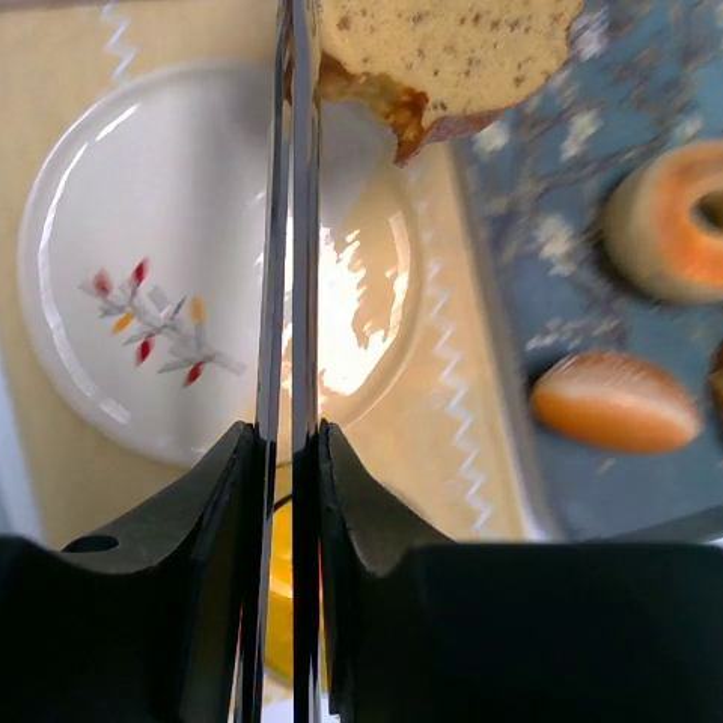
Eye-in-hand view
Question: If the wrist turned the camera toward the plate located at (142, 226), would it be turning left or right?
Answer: left

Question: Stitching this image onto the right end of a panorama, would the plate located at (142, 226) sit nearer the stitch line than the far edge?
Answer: yes

